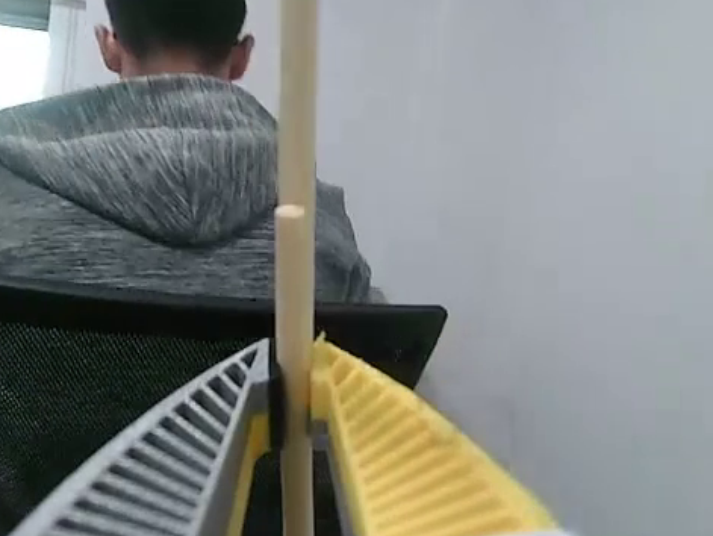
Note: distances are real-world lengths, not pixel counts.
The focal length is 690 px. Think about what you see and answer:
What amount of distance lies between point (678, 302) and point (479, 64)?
2.624 feet

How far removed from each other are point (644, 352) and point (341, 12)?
115.4 centimetres

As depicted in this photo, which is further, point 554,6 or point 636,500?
point 554,6

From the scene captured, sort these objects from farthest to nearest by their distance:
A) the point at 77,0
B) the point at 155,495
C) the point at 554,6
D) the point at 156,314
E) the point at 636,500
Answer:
the point at 77,0 > the point at 554,6 > the point at 636,500 > the point at 156,314 > the point at 155,495

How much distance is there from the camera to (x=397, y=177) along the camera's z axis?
1.81 meters

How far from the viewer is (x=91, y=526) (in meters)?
0.08

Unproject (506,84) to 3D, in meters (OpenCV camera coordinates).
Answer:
(0.329, -0.404, 1.513)

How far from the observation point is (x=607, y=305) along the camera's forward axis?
1181mm

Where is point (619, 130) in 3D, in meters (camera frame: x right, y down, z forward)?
(0.447, -0.233, 1.185)

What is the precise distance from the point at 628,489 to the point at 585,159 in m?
0.56

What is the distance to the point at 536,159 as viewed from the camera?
1.40m

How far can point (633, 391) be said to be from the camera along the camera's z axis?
3.654 feet

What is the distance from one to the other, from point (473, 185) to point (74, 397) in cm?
113.3

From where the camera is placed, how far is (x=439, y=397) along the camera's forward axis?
1.62 m

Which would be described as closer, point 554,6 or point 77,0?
point 554,6

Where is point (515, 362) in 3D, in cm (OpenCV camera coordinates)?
(31.8, 18.9, 141.4)

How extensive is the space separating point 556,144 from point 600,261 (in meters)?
0.27

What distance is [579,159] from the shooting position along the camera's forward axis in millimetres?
1280

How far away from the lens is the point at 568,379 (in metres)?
1.26

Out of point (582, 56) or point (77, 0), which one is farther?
point (77, 0)

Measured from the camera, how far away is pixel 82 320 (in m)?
0.61

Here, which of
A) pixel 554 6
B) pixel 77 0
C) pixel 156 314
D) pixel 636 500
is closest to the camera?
pixel 156 314

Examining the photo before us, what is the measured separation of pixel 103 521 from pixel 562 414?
1.27 meters
